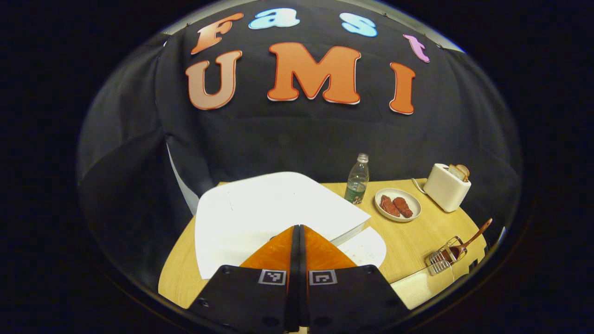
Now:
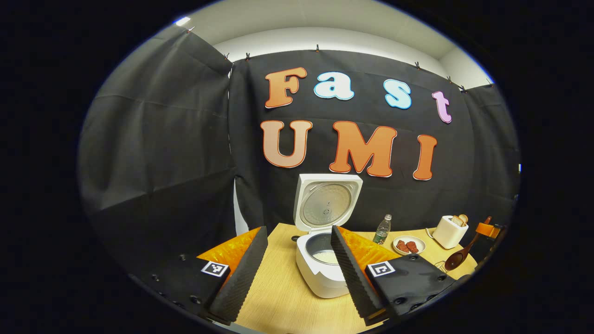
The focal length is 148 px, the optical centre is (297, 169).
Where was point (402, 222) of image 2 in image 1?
[383, 168]
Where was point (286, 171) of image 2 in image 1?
[219, 115]
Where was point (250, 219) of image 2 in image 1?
[193, 183]
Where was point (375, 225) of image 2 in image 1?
[345, 171]
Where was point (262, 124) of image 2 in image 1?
[187, 70]
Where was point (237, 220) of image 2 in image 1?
[183, 189]
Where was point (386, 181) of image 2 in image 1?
[353, 111]
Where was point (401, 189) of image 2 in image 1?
[376, 123]
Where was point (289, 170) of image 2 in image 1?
[221, 112]
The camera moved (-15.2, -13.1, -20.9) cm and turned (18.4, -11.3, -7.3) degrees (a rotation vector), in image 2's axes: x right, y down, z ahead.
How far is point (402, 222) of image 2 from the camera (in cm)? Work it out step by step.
Match in image 1: (383, 168)
Lens distortion: too large to triangulate
Depth: about 74.2 cm
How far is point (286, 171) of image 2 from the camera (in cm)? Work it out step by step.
Match in image 1: (219, 115)
Lens distortion: too large to triangulate
Depth: about 90.4 cm
